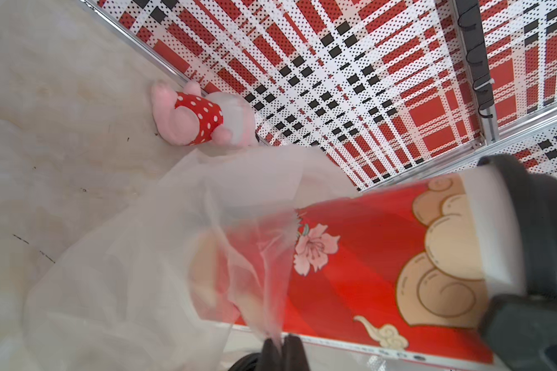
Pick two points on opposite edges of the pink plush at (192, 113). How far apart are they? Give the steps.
True size ~ 16.3 cm
Edge pixels: (152, 112), (254, 115)
Size in the image = sqrt((254 - 152)**2 + (115 - 112)**2) = 102 px
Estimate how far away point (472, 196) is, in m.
0.105
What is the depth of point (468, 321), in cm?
9.6
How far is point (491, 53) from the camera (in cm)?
56.0
